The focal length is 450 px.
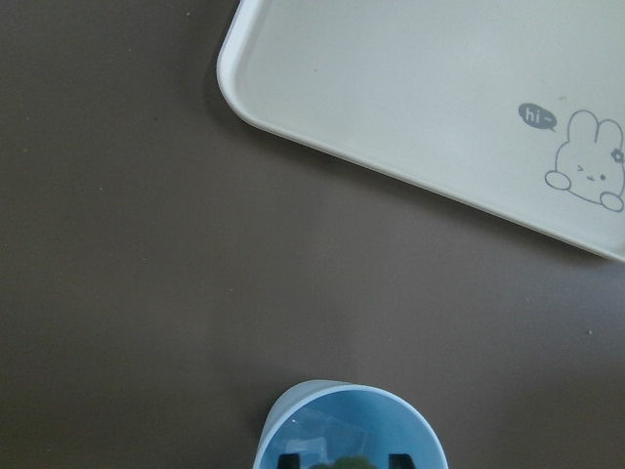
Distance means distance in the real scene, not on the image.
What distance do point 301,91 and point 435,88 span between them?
87mm

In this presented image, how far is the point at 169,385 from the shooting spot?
23.9 centimetres

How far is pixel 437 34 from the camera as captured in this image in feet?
0.981

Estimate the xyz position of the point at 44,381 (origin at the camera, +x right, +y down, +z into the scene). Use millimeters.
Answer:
(-136, 73, 230)

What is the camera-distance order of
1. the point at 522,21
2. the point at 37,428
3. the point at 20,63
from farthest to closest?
1. the point at 522,21
2. the point at 20,63
3. the point at 37,428

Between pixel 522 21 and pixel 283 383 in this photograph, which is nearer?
pixel 283 383

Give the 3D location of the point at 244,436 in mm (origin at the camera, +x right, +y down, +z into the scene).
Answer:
(-36, 106, 242)

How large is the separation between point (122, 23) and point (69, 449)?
0.235 meters

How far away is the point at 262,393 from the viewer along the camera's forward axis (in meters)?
0.247

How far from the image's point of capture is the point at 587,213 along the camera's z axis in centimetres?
29.7

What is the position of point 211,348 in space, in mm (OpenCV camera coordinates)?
(-55, 60, 246)

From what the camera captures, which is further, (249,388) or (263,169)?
(263,169)

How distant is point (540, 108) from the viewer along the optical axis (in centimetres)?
30.3

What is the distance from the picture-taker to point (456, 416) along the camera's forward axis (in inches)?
10.35

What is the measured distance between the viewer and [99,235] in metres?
0.245

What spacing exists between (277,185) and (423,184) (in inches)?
3.44

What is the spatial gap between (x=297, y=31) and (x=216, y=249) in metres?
0.145

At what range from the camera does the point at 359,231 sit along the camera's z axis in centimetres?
27.0

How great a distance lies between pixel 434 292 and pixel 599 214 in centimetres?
12.8

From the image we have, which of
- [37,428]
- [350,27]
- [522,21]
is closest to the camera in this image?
[37,428]

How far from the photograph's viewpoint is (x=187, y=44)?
0.270 meters

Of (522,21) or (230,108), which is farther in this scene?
(522,21)

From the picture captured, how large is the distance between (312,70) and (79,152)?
143mm
